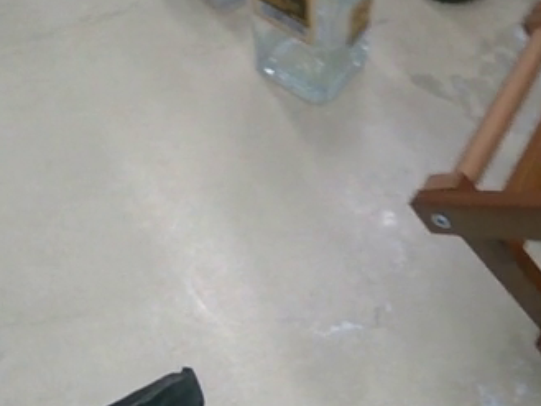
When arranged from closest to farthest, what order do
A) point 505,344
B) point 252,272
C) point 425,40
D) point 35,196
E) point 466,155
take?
1. point 466,155
2. point 505,344
3. point 252,272
4. point 35,196
5. point 425,40

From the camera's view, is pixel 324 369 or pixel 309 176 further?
pixel 309 176

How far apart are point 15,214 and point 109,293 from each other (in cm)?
8.0

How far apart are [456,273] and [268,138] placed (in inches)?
6.03

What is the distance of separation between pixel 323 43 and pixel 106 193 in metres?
0.164

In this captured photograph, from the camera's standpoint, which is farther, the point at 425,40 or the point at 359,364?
the point at 425,40

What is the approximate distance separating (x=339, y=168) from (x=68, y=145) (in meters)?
0.173

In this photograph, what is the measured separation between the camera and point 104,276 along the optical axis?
0.446 metres

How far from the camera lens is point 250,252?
0.447m

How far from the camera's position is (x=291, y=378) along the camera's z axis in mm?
410

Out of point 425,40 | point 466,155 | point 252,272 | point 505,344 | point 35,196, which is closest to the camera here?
point 466,155

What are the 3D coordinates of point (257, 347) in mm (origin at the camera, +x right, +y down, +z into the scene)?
(-6, 83, 419)

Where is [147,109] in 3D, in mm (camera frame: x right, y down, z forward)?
(-78, -62, 500)

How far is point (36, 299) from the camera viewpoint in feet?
1.451

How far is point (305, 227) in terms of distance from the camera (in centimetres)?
45.3

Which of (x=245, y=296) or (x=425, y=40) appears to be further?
(x=425, y=40)

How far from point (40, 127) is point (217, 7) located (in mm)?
148

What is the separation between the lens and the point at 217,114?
0.495 m

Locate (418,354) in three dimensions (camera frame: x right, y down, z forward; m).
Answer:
(0.087, 0.089, 0.411)

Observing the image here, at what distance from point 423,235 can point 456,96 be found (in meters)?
0.114

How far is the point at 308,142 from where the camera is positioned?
482mm

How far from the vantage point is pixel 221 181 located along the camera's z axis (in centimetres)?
47.2

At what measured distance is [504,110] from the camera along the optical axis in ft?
0.968
